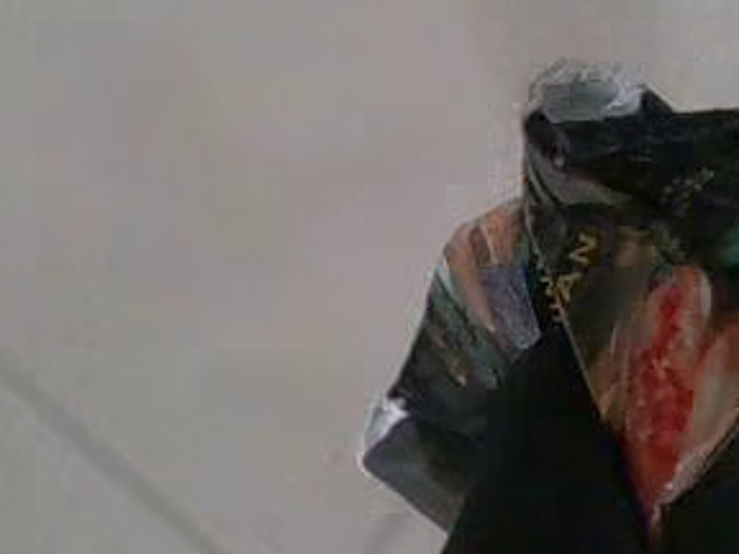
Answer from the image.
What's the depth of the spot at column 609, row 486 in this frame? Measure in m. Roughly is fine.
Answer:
0.07 m
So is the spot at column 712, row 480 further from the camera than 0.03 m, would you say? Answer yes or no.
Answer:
yes
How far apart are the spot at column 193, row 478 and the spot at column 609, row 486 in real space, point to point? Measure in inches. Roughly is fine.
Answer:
23 in
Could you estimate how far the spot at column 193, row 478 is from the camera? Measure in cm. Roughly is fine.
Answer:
63 cm
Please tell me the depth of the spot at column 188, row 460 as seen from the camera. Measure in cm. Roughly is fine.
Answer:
63 cm
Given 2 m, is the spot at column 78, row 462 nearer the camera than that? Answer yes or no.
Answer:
yes
